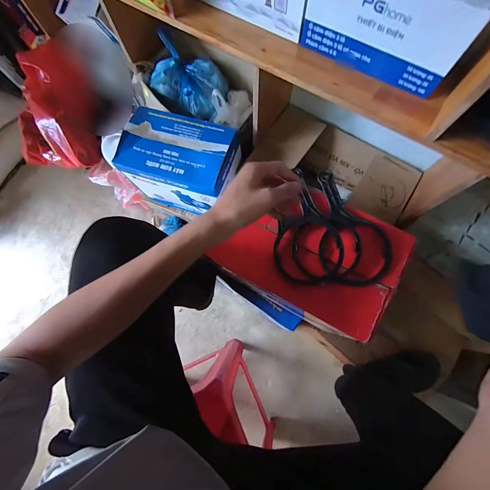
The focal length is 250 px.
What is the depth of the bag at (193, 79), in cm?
82.6
